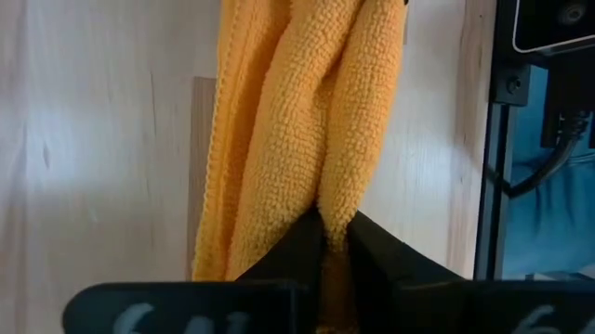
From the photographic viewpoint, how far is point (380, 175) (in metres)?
0.106

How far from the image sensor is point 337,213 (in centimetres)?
9.0

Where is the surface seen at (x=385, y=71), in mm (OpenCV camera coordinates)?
(26, -30, 93)

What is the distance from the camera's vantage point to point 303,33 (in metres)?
0.094

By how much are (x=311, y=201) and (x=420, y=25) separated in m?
0.071

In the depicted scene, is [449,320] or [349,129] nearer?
[449,320]

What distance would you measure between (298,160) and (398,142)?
0.038m

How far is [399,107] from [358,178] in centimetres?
3.2

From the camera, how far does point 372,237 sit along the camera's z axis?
0.260ft

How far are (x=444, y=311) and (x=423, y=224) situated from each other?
8.1 centimetres

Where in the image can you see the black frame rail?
(498,139)

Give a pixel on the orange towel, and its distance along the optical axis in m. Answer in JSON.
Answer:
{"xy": [337, 189], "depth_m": 0.092}

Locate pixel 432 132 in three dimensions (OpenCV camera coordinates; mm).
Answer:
(49, -14, 110)

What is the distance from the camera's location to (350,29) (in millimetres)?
97

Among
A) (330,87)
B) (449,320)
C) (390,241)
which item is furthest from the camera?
(330,87)

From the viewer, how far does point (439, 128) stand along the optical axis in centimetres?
11.1

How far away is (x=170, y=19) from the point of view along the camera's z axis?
0.078 metres

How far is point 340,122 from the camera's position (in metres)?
0.095

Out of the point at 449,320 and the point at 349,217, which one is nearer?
the point at 449,320
